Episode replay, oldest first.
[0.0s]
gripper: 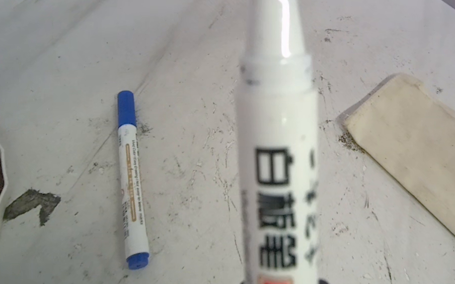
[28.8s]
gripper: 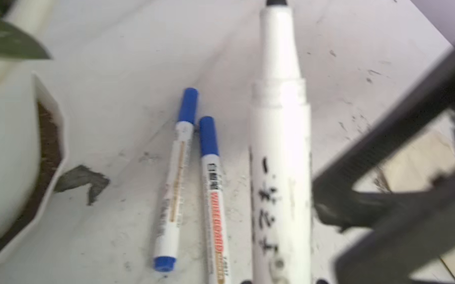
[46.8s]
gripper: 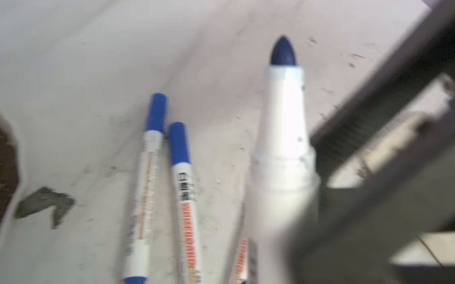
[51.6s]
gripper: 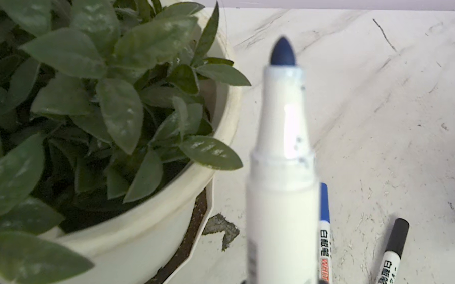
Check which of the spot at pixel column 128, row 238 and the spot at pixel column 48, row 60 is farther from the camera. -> the spot at pixel column 128, row 238
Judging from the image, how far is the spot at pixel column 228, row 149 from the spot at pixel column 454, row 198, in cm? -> 30.4cm
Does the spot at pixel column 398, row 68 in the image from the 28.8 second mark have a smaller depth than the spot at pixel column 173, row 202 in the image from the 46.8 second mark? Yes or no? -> no
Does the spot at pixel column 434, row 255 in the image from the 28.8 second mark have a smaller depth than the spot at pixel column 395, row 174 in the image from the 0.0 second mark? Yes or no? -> yes
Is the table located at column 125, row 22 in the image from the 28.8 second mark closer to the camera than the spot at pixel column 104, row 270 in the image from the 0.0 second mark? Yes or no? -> no
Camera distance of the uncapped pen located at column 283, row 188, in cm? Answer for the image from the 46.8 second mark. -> 5.7cm
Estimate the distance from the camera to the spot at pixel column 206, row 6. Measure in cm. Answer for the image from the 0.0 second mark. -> 39.9cm
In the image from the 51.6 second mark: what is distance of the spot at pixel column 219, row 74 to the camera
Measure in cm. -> 16.1cm
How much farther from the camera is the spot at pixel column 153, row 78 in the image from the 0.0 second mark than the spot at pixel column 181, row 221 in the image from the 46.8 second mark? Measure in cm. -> 8.7cm
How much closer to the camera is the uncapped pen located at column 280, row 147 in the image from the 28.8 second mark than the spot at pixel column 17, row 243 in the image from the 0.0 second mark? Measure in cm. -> 18.5cm
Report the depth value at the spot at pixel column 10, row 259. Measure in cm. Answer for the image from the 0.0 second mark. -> 24.4cm
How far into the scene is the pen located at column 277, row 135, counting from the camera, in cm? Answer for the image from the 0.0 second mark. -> 4.9cm
